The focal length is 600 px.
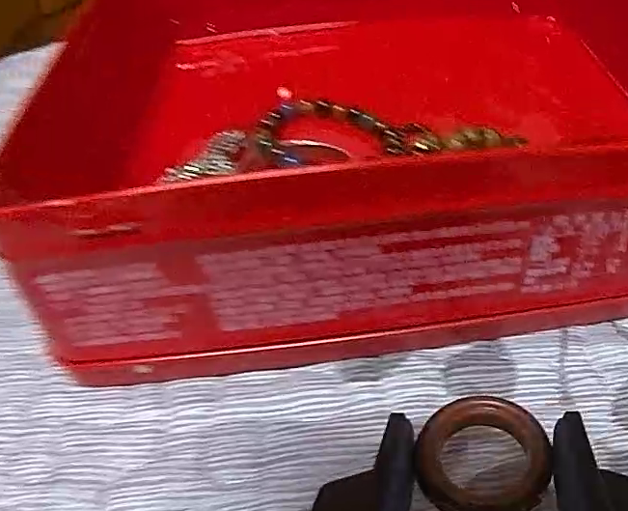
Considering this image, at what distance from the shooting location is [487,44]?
30.5 cm

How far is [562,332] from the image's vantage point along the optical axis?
0.169 m

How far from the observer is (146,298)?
14.5 centimetres

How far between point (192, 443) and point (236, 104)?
0.171m

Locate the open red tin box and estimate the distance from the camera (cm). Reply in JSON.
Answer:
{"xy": [388, 286], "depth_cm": 14.8}

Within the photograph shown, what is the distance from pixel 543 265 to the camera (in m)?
0.147

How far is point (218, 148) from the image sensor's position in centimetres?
23.6

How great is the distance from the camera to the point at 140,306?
148 mm

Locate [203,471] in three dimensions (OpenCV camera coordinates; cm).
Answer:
(-3.2, 5.6, 15.1)

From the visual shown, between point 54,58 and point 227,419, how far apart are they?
13.1cm

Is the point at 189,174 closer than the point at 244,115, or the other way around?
the point at 189,174

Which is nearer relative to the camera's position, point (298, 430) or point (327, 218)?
point (327, 218)

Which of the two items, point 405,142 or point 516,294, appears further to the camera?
point 405,142

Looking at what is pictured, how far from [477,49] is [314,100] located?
0.351 feet

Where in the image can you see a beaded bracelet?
[349,127]

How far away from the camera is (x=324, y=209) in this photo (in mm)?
129

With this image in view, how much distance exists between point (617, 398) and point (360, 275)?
0.083 metres

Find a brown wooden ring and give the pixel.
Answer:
[481,471]

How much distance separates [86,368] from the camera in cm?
16.4

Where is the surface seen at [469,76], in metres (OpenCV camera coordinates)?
(0.075, -0.091, 0.282)
